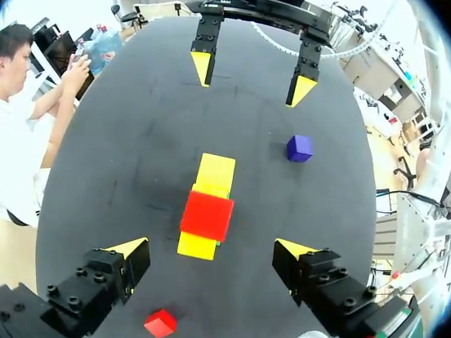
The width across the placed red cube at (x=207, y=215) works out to 3 centimetres.
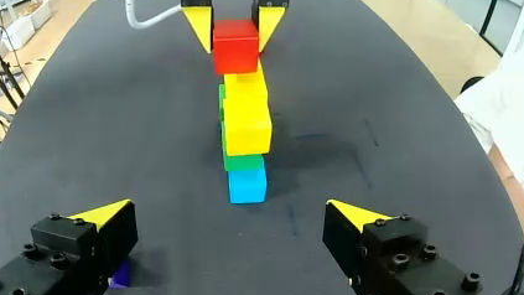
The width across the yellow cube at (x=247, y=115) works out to 3 centimetres.
